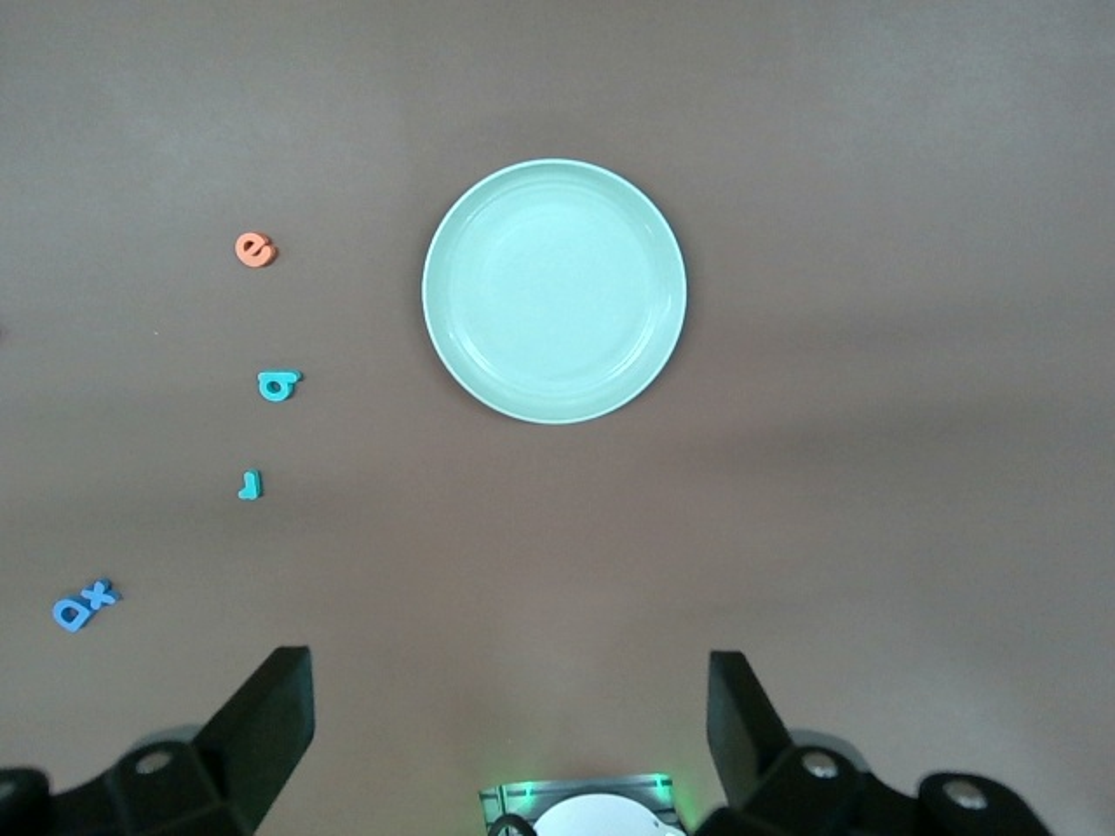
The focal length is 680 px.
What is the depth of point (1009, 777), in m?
0.68
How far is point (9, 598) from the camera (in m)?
0.62
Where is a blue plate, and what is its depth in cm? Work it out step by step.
Position in the image: (554, 270)
Edge pixels: (424, 291), (685, 291)
Size in the image = 685 - 424 = 261 px
Real size: about 19.8 cm
Distance from the camera = focal length * real size / size in the image = 680 * 19.8 / 261 = 51.6 cm
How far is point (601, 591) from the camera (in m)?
0.62
